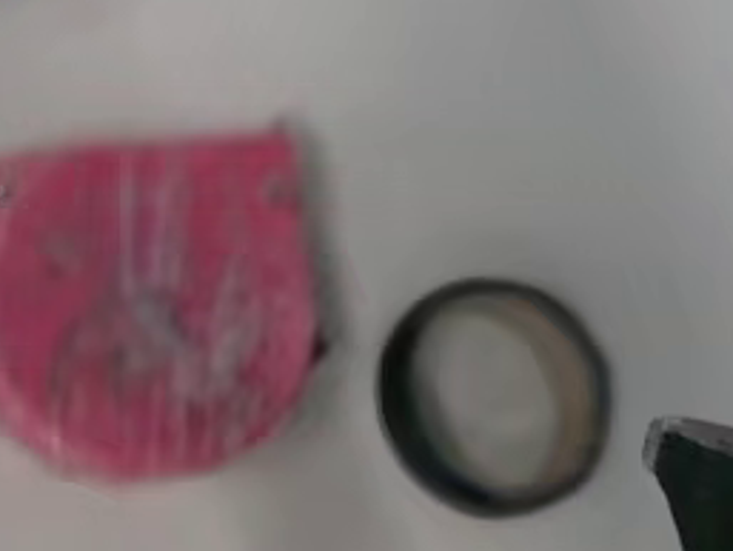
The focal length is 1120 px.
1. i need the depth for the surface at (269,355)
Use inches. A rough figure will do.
around 7 inches
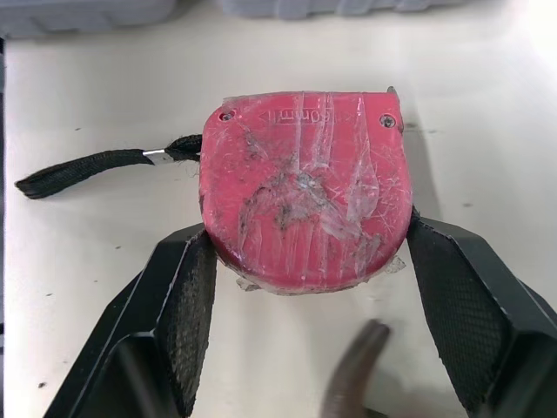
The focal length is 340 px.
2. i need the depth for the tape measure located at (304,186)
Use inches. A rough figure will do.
around 4 inches
